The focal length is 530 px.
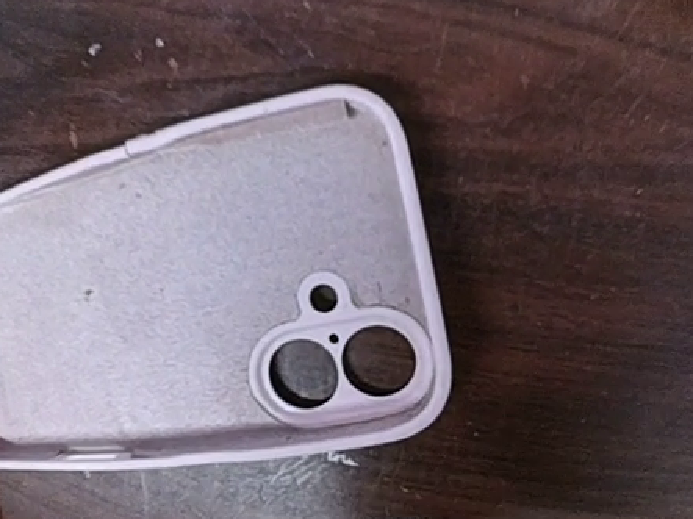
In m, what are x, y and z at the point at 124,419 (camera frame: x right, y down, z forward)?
(-0.060, 0.042, 0.129)

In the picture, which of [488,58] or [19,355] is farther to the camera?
[19,355]

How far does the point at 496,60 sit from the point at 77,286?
4.68 inches

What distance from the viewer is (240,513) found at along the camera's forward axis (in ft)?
0.414

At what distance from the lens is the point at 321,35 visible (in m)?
0.117

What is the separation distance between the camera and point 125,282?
127 millimetres

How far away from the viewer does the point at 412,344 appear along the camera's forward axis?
0.116 meters

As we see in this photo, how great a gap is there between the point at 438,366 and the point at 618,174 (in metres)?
0.059

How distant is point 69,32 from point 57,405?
0.106 meters

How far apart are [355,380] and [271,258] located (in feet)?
0.111

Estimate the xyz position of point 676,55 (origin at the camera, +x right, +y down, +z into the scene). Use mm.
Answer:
(77, -49, 102)

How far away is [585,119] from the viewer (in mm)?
107

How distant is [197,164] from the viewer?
0.122 metres

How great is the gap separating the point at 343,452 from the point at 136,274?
0.067 metres

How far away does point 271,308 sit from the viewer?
0.398 feet

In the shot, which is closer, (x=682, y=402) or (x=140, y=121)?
(x=682, y=402)

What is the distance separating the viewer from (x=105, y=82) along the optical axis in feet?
0.420

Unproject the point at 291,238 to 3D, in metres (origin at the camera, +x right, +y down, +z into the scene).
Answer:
(-0.012, -0.005, 0.120)

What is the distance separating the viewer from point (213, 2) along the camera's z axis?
0.122 m

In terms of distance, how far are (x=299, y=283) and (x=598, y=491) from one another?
3.45 inches
